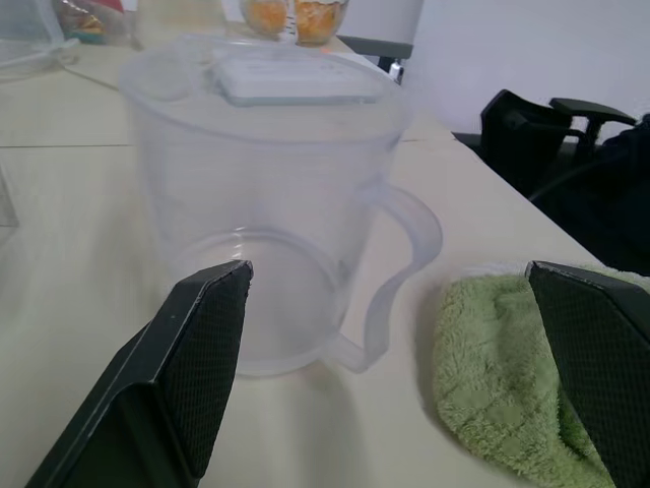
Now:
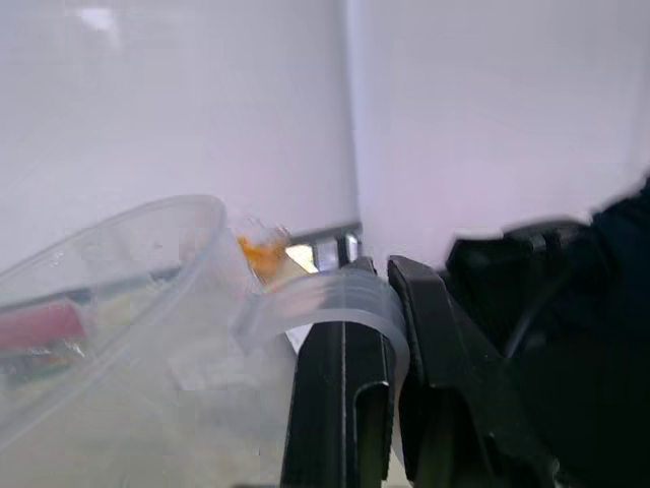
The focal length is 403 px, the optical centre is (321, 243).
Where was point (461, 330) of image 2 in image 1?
on the gripper
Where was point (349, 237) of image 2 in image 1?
[394, 65]
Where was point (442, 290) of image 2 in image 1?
on the gripper
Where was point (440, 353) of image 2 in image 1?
on the gripper
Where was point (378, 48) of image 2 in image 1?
out of view
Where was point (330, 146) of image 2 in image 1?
out of view
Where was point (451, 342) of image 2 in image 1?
on the gripper
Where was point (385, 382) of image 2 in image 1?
on the gripper
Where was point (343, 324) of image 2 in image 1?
on the gripper
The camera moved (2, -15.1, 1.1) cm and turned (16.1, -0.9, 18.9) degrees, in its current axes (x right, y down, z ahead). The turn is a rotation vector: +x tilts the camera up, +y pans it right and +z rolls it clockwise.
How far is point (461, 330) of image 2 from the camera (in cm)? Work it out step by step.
Match in image 1: it moves with the camera, so can't triangulate
Depth by eye ≈ 6.4 cm
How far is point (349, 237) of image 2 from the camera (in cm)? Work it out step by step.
Match in image 1: (394, 65)
Lens distortion: small
Without the rotation = (394, 65) rotated by (-16.1, 0.9, -18.9) degrees = (355, 173)
Disparity in y = 173 - 237 = -64 px
Pixels from centre = 173 - 243 = -70 px
Depth = (focal length * move down - pixels from centre * move ahead) / disparity = (403 * (-15.1) - (-70) * 1.1) / (-64) = (-6085.3 - (-77)) / (-64) = -6008.3 / (-64) = 93.9 cm
